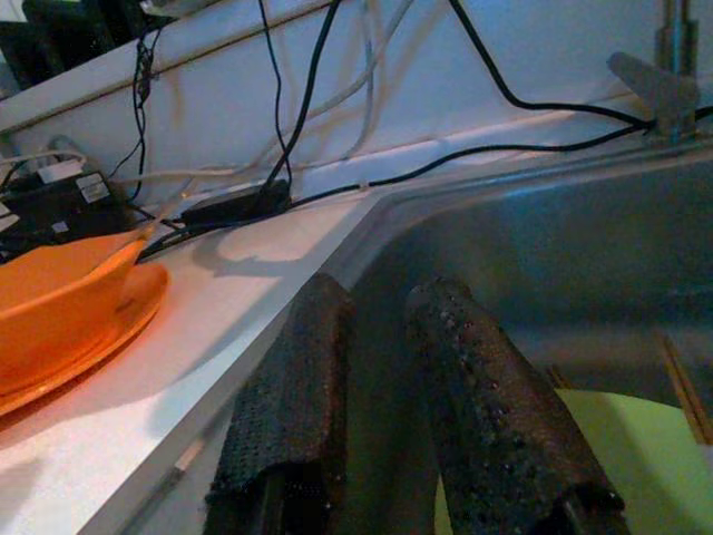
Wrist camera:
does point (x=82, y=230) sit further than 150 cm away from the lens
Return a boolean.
False

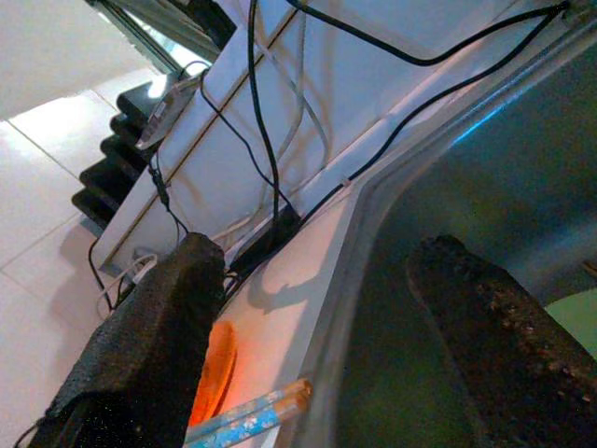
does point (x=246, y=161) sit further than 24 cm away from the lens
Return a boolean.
True

